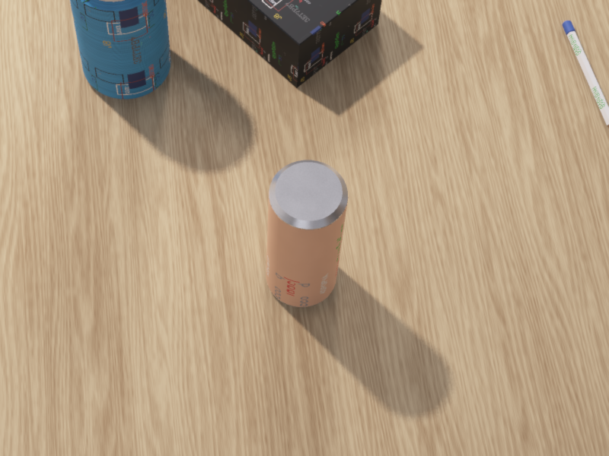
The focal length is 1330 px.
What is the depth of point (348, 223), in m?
1.026
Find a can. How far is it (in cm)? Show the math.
Position in the image: (304, 232)
Opposite edges: (267, 232), (341, 235)
Span in pixels = sqrt((341 - 267)^2 + (235 - 232)^2) = 74 px
Actual span ≈ 5.1 cm
Depth = focal length * actual span / span in pixels = 1330 * 5.1 / 74 = 91.7 cm
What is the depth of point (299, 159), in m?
1.051
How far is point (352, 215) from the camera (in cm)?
102.9
